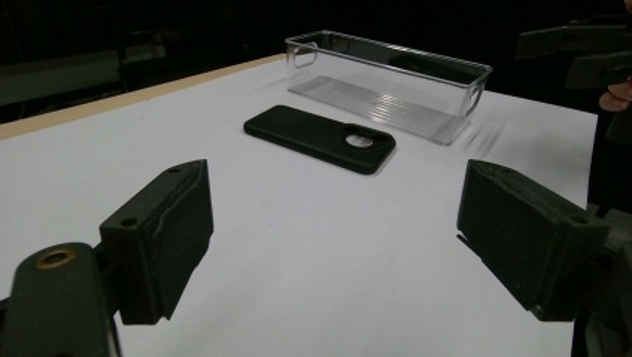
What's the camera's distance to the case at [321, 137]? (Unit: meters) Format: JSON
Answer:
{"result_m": 0.355}
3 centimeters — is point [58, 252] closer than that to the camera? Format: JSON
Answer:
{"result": false}
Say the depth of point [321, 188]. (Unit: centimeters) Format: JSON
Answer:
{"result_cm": 29.8}
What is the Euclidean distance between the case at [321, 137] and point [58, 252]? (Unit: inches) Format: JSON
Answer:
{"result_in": 11.9}
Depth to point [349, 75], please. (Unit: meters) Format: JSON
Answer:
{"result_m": 0.408}
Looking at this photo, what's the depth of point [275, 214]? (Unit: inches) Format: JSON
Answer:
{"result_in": 10.4}
